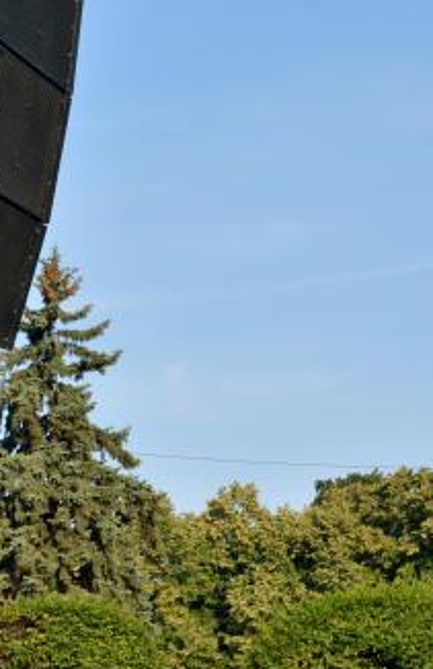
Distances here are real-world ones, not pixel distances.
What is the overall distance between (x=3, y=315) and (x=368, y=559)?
56.6 metres

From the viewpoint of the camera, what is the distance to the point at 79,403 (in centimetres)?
4531

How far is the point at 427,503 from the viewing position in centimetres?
6145

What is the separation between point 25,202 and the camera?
5.45 metres

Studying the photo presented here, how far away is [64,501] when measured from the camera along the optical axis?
143 ft

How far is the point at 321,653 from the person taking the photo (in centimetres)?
2945

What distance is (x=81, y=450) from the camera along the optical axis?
147 ft

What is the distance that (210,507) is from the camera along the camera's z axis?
197 ft

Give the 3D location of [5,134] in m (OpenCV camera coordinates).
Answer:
(-0.64, -0.61, 5.30)

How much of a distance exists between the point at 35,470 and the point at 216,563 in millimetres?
16841

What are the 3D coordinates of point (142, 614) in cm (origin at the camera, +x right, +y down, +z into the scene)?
(-187, 710, 4356)

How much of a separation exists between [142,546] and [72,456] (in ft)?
12.5

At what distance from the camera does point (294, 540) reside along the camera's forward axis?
5971 cm

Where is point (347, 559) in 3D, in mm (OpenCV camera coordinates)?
(4567, 7802, 59938)

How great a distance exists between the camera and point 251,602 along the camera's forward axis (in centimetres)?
5693
